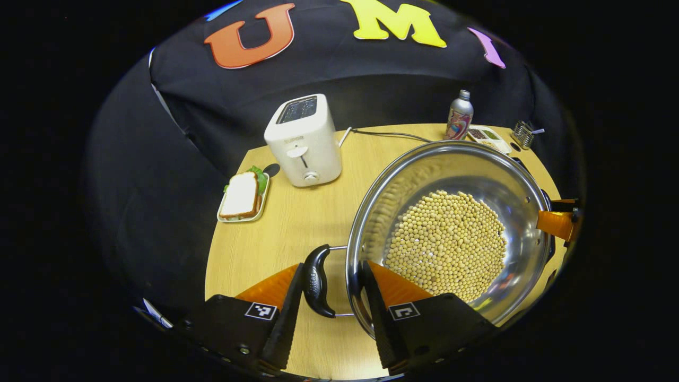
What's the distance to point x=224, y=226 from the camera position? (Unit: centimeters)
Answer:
I'd say 33.8cm.
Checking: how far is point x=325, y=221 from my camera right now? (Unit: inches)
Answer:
I'd say 12.5in.
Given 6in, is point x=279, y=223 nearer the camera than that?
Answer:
no
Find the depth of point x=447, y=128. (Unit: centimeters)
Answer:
About 35.4cm.
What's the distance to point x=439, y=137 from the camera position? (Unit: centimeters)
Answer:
Depth: 41.0cm.
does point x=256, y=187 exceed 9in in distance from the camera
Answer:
yes
